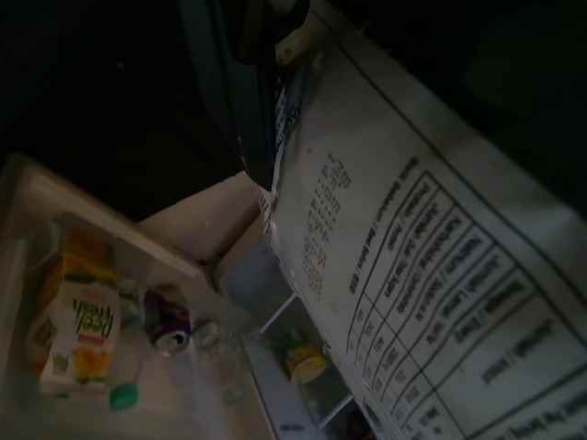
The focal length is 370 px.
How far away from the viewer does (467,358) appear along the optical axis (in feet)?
0.26

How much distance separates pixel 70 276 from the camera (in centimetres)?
43.9

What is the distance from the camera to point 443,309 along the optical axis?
83mm

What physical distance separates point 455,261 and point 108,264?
517 millimetres

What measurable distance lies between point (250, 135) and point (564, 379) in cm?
7.5

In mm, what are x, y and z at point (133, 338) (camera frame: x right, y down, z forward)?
(-229, 169, 518)

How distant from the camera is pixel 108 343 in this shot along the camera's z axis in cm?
42.8

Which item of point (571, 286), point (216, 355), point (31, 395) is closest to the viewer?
point (571, 286)

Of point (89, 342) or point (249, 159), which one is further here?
point (89, 342)

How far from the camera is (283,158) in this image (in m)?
0.09

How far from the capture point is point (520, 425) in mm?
72

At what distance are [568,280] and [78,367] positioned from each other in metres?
0.45

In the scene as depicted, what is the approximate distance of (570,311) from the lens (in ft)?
0.21

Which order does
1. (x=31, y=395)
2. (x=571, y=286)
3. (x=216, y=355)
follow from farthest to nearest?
(x=216, y=355)
(x=31, y=395)
(x=571, y=286)

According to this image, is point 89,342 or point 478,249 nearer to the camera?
point 478,249

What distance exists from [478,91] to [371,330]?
5.6cm

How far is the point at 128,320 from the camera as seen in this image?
20.66 inches

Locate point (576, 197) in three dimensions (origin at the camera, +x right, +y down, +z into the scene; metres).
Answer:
(0.051, -0.004, 0.065)

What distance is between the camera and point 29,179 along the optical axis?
63.9 cm

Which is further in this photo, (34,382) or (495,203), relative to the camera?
(34,382)

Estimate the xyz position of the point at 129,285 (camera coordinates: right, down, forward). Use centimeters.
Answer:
(-24.5, 9.8, 54.5)

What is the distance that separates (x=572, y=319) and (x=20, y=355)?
1.541ft
